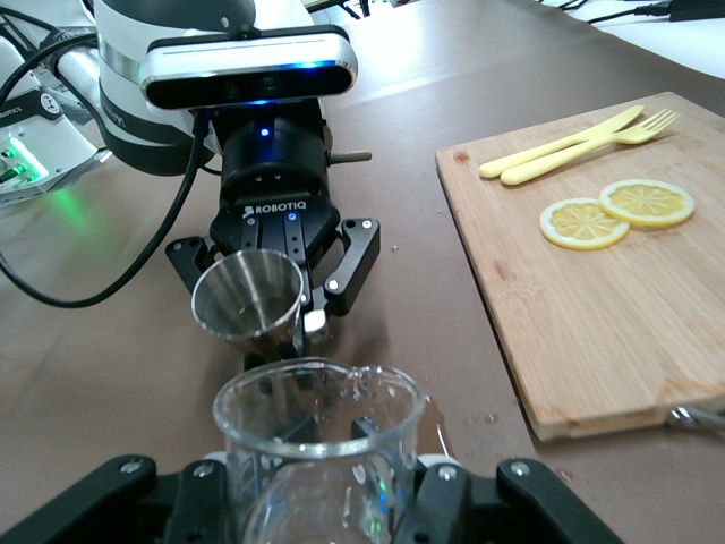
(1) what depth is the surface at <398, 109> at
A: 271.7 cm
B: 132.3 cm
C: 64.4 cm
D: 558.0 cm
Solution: C
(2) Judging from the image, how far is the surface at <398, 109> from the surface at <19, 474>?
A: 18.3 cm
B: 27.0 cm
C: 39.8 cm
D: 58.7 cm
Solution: D
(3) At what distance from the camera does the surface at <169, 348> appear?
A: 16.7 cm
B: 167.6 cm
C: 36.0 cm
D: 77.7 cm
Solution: C
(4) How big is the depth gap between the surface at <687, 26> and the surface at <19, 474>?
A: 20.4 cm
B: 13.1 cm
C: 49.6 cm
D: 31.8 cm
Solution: D
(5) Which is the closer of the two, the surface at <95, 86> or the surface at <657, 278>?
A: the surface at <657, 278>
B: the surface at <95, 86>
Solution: A
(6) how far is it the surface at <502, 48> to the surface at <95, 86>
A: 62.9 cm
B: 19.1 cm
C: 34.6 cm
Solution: A
